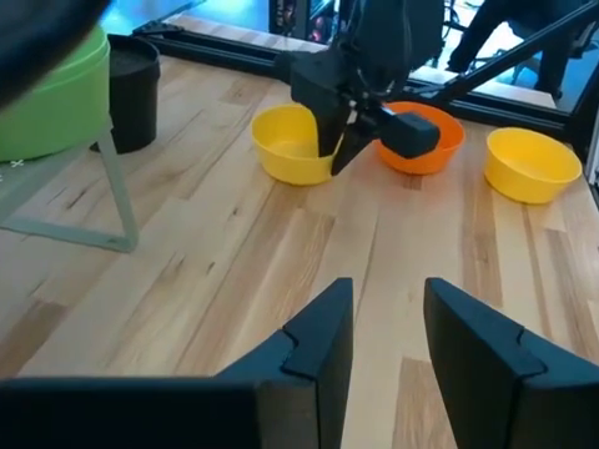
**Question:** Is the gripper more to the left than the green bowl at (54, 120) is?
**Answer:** nope

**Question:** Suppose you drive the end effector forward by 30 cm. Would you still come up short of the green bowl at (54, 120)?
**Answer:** nope

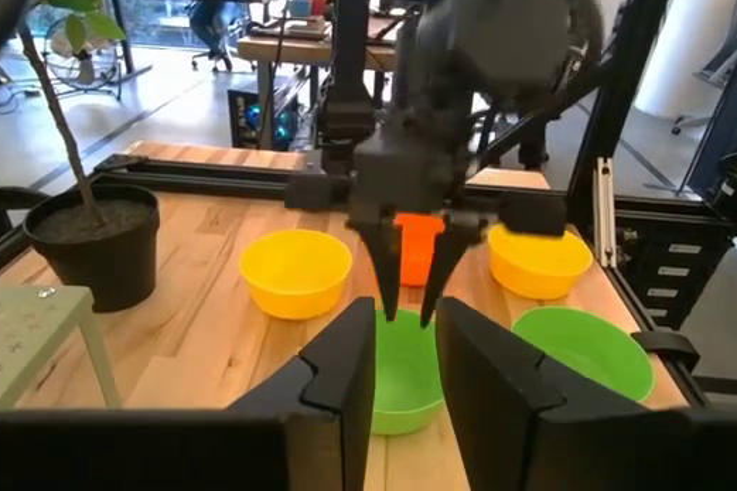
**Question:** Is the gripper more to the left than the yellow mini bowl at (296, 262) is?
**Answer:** nope

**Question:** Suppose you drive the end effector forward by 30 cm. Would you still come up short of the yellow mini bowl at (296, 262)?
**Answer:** yep

